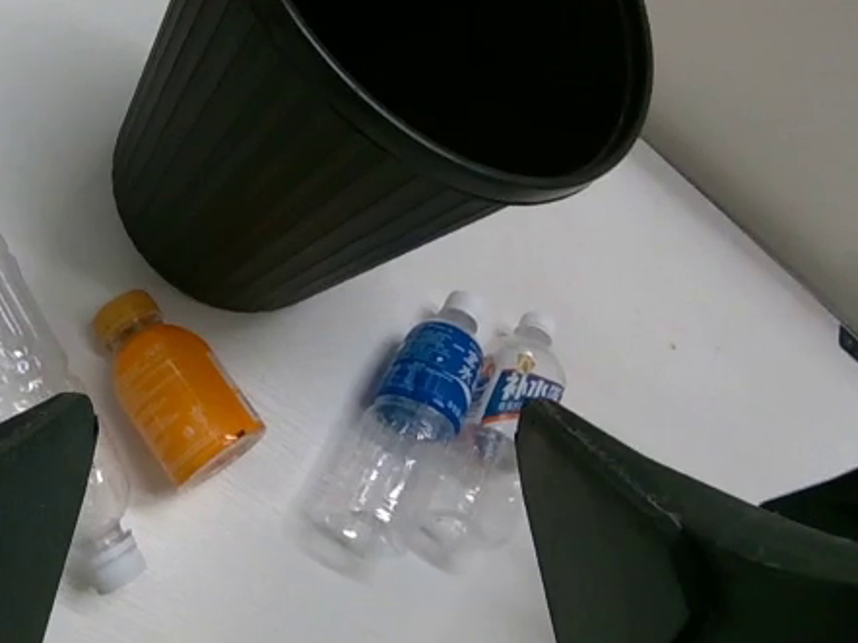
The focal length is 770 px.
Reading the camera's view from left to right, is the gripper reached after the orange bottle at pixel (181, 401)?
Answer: yes
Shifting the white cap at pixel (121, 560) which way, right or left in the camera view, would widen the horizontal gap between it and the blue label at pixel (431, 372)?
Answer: left
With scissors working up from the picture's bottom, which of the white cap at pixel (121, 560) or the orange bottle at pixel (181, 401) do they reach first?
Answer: the white cap
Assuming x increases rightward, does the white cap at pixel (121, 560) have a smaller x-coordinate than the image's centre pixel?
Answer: yes
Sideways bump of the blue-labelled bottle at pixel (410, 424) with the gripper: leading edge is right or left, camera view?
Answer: right
